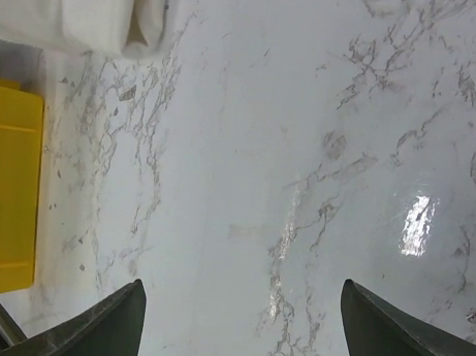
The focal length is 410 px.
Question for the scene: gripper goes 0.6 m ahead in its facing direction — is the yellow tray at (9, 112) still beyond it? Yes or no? No.
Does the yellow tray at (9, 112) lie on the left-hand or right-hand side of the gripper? Left.
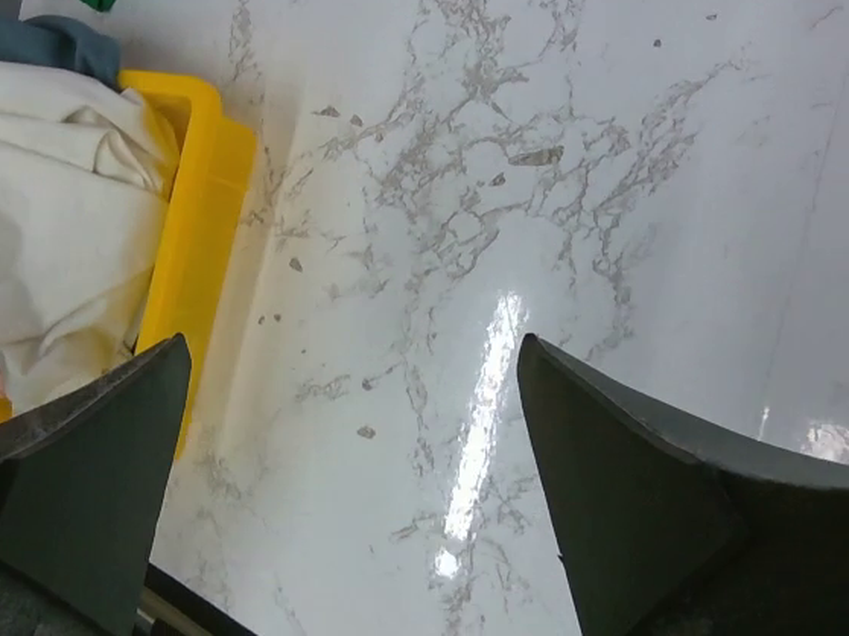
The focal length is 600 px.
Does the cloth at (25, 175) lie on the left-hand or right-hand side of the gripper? Left.
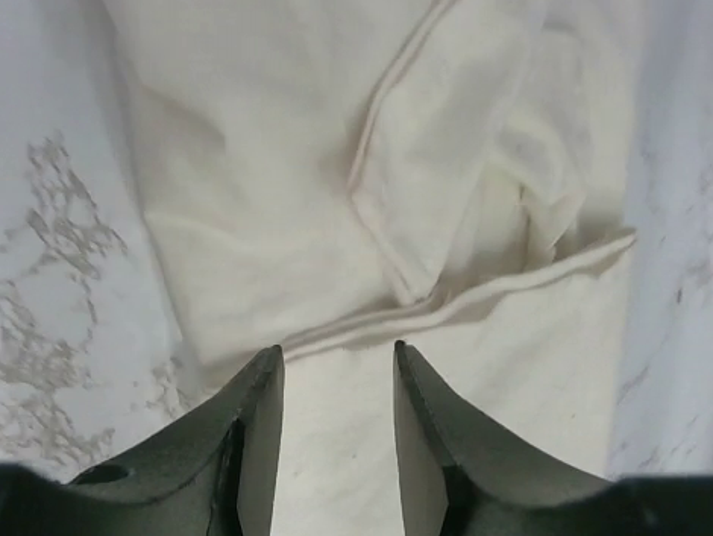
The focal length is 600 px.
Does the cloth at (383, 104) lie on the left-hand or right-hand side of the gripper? Right.
